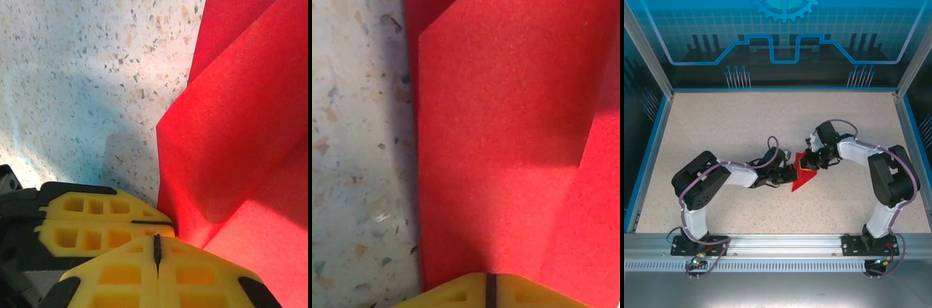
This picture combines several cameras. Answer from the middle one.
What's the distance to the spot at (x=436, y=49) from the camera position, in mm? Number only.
78
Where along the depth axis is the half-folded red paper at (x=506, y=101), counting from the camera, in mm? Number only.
84
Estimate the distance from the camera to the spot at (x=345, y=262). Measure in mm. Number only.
77
